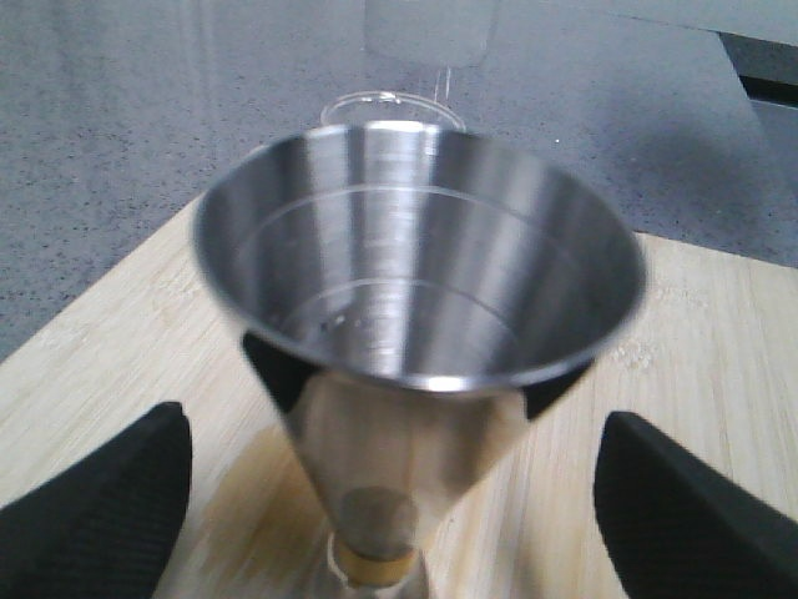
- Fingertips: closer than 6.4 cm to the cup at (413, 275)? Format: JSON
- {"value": true}
